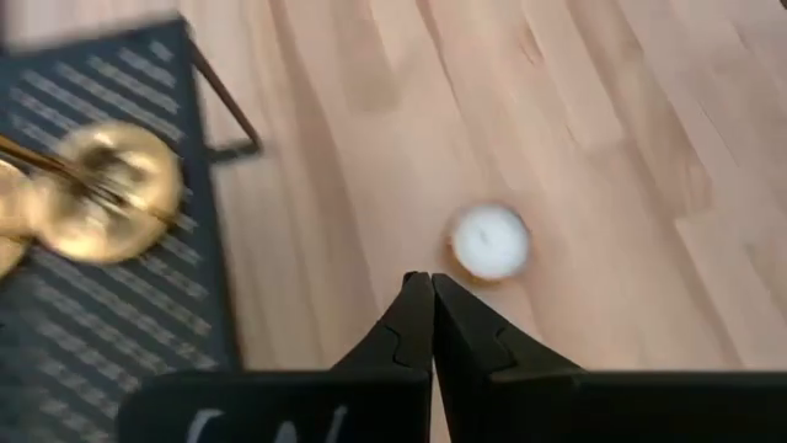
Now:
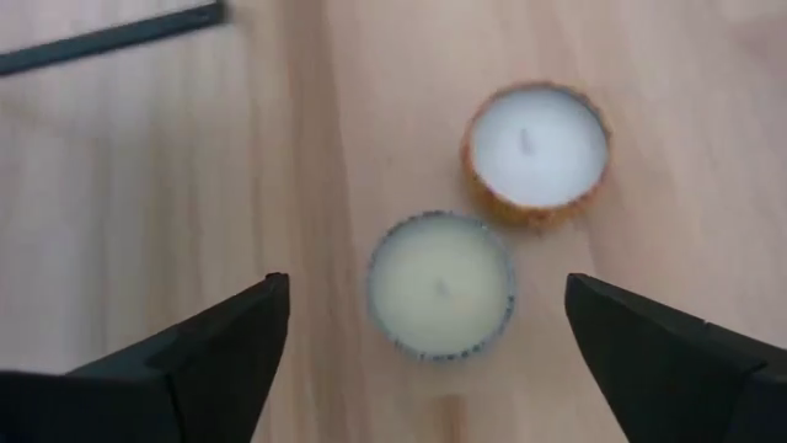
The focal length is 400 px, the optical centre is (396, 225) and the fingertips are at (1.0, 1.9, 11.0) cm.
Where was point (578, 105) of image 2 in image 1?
[511, 214]
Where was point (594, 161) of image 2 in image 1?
[522, 247]
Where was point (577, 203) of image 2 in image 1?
[517, 273]
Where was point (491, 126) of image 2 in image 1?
[464, 230]
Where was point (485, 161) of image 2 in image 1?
[463, 252]
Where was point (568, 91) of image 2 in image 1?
[504, 206]
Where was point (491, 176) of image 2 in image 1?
[467, 261]
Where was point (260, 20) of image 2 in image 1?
[284, 149]
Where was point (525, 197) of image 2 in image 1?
[487, 271]
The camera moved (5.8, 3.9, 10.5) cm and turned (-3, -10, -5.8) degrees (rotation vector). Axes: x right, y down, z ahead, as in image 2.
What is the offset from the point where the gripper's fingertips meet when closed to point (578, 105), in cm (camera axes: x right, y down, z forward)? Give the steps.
Same point in image 1: (511, 214)
Lens distortion: small
Without the rotation = (511, 214) rotated by (3, 10, 5.8) degrees = (593, 208)
Shift in y = 208 - 105 = 103 px
Pixels from centre = 208 - 225 = -17 px
Depth = (focal length * move down - pixels from centre * move ahead) / shift = (400 * 3.9 - (-17) * 10.5) / 103 = (1560 - (-178.5)) / 103 = 1738.5 / 103 = 16.9 cm
Right of the camera = (x - centre x) * depth / focal length = (578 - 396) * 16.9 / 400 = 7.7 cm
Down from the camera = (y - centre y) * depth / focal length = (105 - 225) * 16.9 / 400 = -5.1 cm
From the fingertips = (right, down, depth) - fingertips = (7.7, -5.1, 16.9) - (1.0, 1.9, 11.0) = (6.7, -7.0, 5.9) cm
Would the fingertips close on that exact spot? no
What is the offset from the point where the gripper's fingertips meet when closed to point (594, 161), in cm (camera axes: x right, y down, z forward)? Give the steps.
Same point in image 1: (522, 247)
Lens distortion: small
Without the rotation = (522, 247) rotated by (3, 10, 5.8) degrees = (601, 244)
Shift in y = 244 - 161 = 83 px
Pixels from centre = 244 - 225 = 19 px
Depth = (focal length * move down - pixels from centre * move ahead) / shift = (400 * 3.9 - 19 * 10.5) / 83 = (1560 - 199.5) / 83 = 1360.5 / 83 = 16.4 cm
Right of the camera = (x - centre x) * depth / focal length = (594 - 396) * 16.4 / 400 = 8.1 cm
Down from the camera = (y - centre y) * depth / focal length = (161 - 225) * 16.4 / 400 = -2.6 cm
From the fingertips = (right, down, depth) - fingertips = (8.1, -2.6, 16.4) - (1.0, 1.9, 11.0) = (7.1, -4.5, 5.4) cm
Would the fingertips close on that exact spot? no
